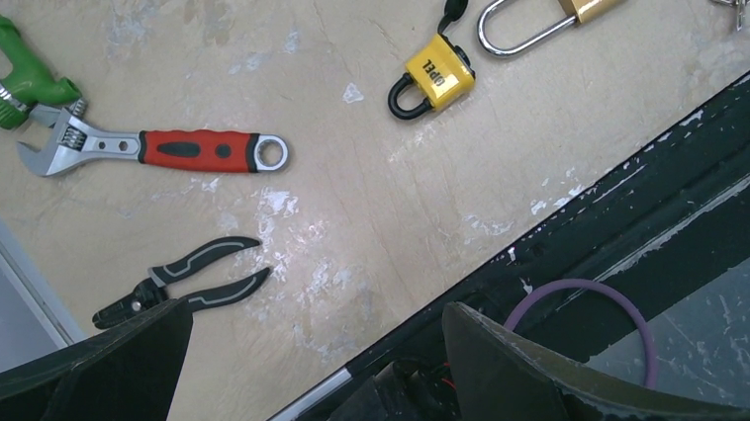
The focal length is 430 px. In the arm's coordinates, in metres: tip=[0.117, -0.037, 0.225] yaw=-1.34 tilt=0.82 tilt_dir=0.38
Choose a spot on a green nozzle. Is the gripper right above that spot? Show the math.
Green nozzle: pixel (3, 99)
Where the gripper would land: (366, 261)
Gap right in the image ≈ -0.315 m
Gap up in the image ≈ 0.140 m
Image right, in the arm's axes = (cos(yaw), sin(yaw)) = (cos(-1.34), sin(-1.34)) = (0.229, -0.973)
Image up, in the arm's axes = (-sin(yaw), cos(yaw)) = (0.973, 0.229)
Move = gap right * image right + gap up * image up = -0.315 * (0.229, -0.973) + 0.140 * (0.973, 0.229) = (0.064, 0.339) m
Goal = tip + move = (0.117, -0.037) + (0.064, 0.339) = (0.181, 0.302) m
Length of the move = sqrt(0.064^2 + 0.339^2) = 0.345 m
Lined up (within 0.02 m)? 0.345 >= 0.02, so no
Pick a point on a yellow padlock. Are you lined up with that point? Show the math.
Yellow padlock: pixel (440, 73)
Where the gripper would land: (366, 261)
Gap right in the image ≈ 0.058 m
Gap up in the image ≈ 0.146 m
Image right, in the arm's axes = (cos(yaw), sin(yaw)) = (cos(-1.34), sin(-1.34)) = (0.229, -0.973)
Image up, in the arm's axes = (-sin(yaw), cos(yaw)) = (0.973, 0.229)
Move = gap right * image right + gap up * image up = 0.058 * (0.229, -0.973) + 0.146 * (0.973, 0.229) = (0.155, -0.023) m
Goal = tip + move = (0.117, -0.037) + (0.155, -0.023) = (0.272, -0.060) m
Length of the move = sqrt(0.155^2 + (-0.023)^2) = 0.157 m
Lined up (within 0.02 m)? 0.157 >= 0.02, so no
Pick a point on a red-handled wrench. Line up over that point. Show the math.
Red-handled wrench: pixel (201, 150)
Where the gripper would land: (366, 261)
Gap right in the image ≈ -0.140 m
Gap up in the image ≈ 0.094 m
Image right, in the arm's axes = (cos(yaw), sin(yaw)) = (cos(-1.34), sin(-1.34)) = (0.229, -0.973)
Image up, in the arm's axes = (-sin(yaw), cos(yaw)) = (0.973, 0.229)
Move = gap right * image right + gap up * image up = -0.140 * (0.229, -0.973) + 0.094 * (0.973, 0.229) = (0.059, 0.158) m
Goal = tip + move = (0.117, -0.037) + (0.059, 0.158) = (0.176, 0.121) m
Length of the move = sqrt(0.059^2 + 0.158^2) = 0.169 m
Lined up already (within 0.02 m)? 0.169 >= 0.02, so no
